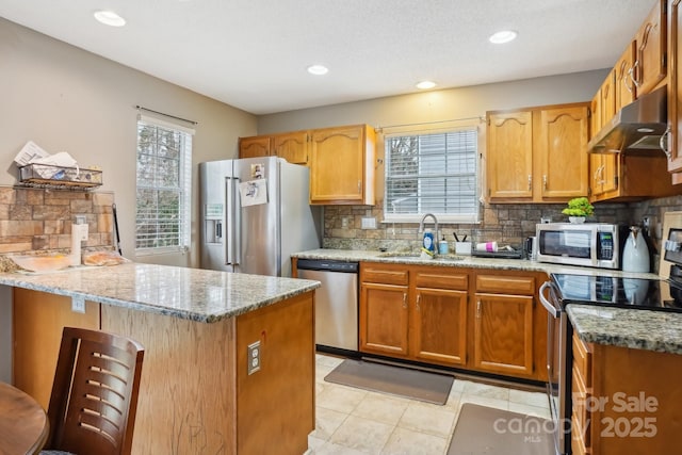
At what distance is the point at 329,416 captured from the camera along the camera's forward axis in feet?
7.95

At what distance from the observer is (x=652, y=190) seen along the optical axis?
226cm

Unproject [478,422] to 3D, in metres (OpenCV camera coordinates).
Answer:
(0.86, 1.21, 2.34)

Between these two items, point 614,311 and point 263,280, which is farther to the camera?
point 263,280

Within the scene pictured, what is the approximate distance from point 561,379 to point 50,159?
325 centimetres

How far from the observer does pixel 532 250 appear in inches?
122

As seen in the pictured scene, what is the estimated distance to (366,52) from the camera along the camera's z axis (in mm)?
2824

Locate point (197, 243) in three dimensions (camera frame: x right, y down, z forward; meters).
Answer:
(-1.44, 0.16, 3.77)

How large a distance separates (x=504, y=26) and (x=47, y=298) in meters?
3.24

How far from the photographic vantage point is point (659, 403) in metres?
1.15

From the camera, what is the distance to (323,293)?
3467 millimetres

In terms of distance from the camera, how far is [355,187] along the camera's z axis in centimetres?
371

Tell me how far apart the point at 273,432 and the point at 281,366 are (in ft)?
0.94

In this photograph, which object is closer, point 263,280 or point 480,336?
point 263,280

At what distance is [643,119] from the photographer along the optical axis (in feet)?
5.24

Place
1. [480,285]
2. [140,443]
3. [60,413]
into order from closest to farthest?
[60,413] < [140,443] < [480,285]

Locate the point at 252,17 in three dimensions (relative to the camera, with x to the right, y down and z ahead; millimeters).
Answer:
(-554, -1307, 2340)

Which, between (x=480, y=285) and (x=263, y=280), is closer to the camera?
(x=263, y=280)

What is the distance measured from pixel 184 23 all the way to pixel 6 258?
6.06 feet

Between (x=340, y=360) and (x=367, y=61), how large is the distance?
2549mm

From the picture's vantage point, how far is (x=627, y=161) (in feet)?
7.55

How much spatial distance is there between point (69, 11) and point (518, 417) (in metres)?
3.75

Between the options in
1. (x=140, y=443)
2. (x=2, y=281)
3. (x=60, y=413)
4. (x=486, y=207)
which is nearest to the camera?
(x=60, y=413)
